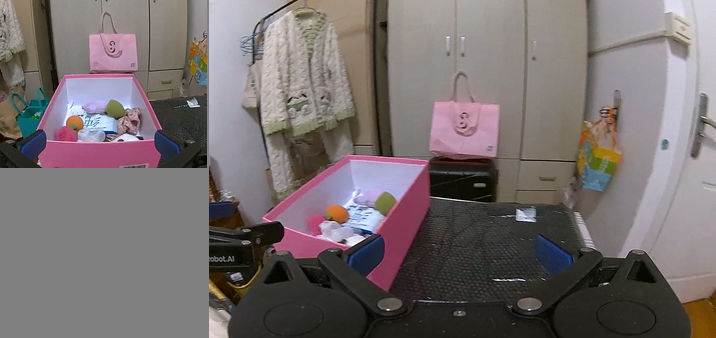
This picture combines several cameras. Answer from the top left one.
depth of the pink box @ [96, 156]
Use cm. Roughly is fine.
24 cm.

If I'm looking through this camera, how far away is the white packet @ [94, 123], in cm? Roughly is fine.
42 cm.

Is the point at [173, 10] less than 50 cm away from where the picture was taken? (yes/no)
No.

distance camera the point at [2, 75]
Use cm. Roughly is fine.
115 cm.

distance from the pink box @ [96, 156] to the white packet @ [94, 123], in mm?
182 mm.

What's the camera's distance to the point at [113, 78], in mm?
492 mm.

